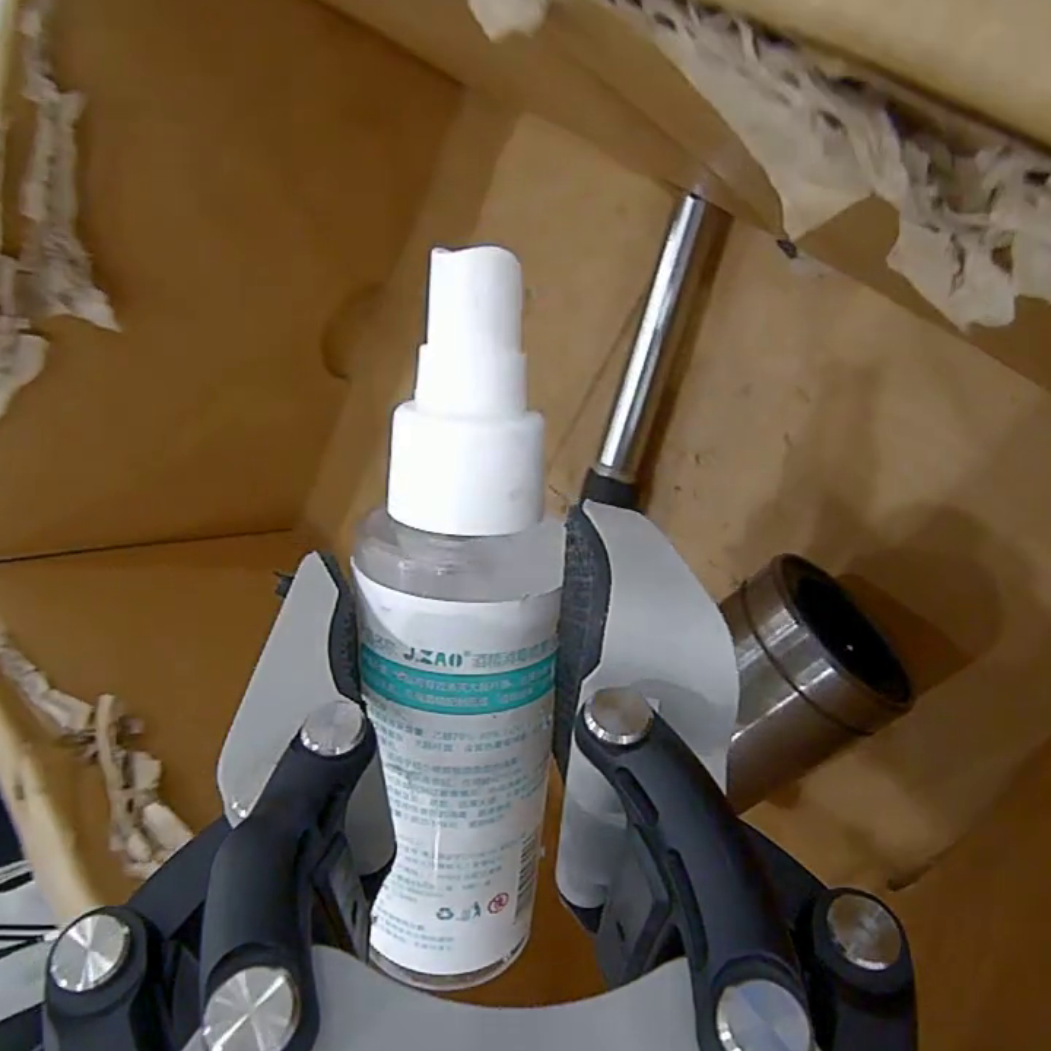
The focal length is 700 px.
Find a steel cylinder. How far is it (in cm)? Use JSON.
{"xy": [815, 664], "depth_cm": 16.9}
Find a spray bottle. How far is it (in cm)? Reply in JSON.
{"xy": [466, 482], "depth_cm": 10.8}
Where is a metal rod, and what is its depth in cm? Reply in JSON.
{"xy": [653, 339], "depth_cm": 22.8}
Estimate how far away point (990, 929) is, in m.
0.15
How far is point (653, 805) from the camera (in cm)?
8.0
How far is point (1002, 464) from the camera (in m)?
0.18
